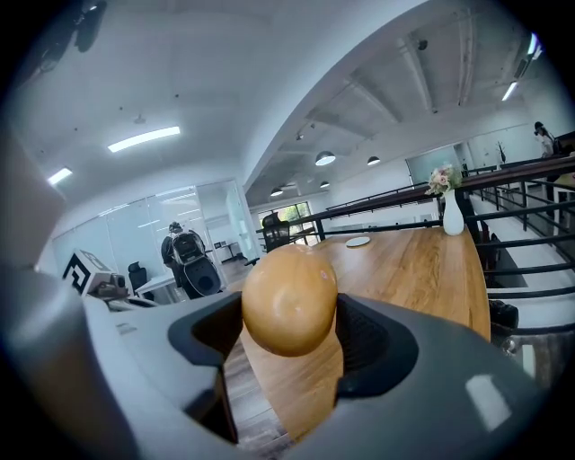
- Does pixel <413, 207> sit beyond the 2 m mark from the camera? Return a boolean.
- True
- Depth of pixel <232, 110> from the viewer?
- About 2.20 m
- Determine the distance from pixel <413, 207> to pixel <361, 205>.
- About 6.01 m
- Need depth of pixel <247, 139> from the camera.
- About 2.48 m
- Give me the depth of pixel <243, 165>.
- About 3.05 m
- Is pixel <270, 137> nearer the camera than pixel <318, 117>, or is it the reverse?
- Pixel <270, 137>
